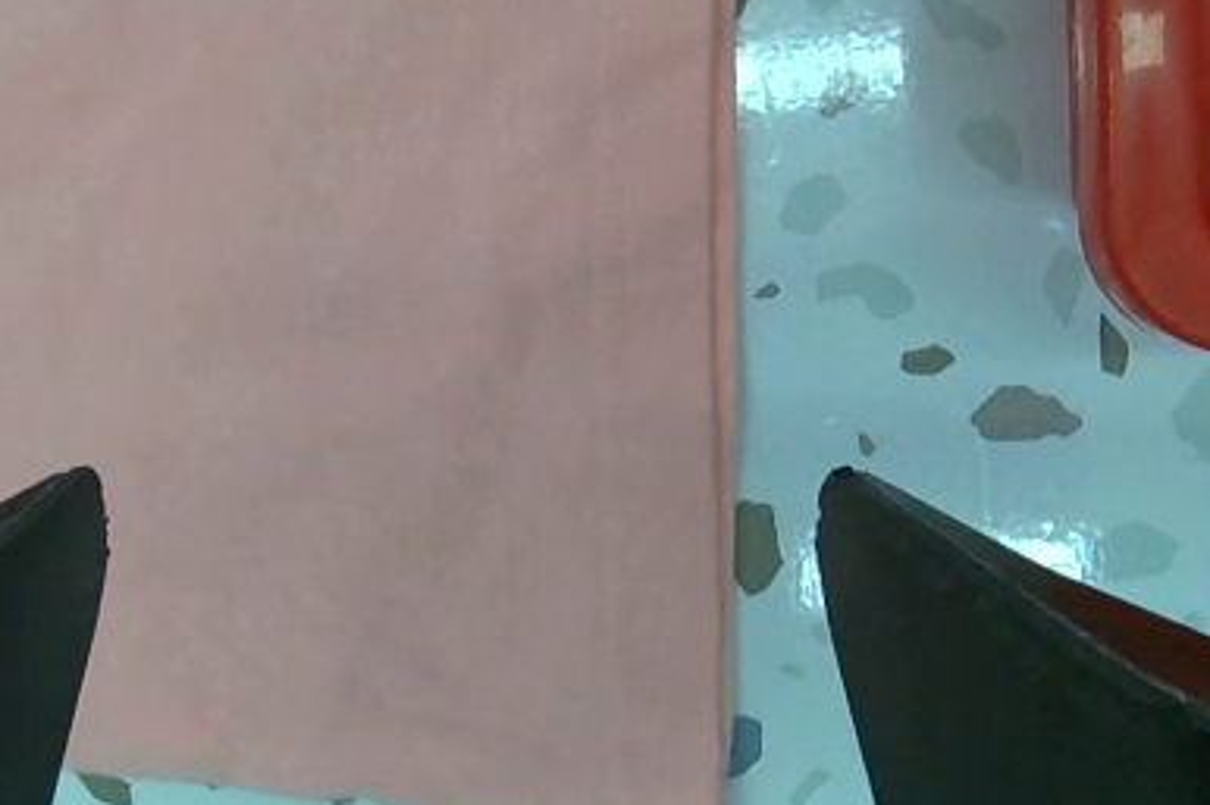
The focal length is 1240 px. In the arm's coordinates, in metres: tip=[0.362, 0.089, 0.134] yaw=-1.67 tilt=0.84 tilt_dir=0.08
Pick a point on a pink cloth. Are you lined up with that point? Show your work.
Pink cloth: at (126, 29)
Going straight down, the gripper lands at: (570, 405)
Offset right in the image ≈ -0.100 m
Offset up in the image ≈ 0.083 m
Image right, in the arm's axes = (cos(yaw), sin(yaw)) = (cos(-1.67), sin(-1.67)) = (-0.099, -0.995)
Image up, in the arm's axes = (-sin(yaw), cos(yaw)) = (0.995, -0.099)
Move = offset right × image right + offset up × image up = -0.100 × (-0.099, -0.995) + 0.083 × (0.995, -0.099) = (0.092, 0.091) m
New position = tip + move = (0.362, 0.089) + (0.092, 0.091) = (0.454, 0.180) m
Length of the move = √(0.092² + 0.091²) = 0.129 m
Lined up (within 0.02 m)? 0.129 ≥ 0.02, so no
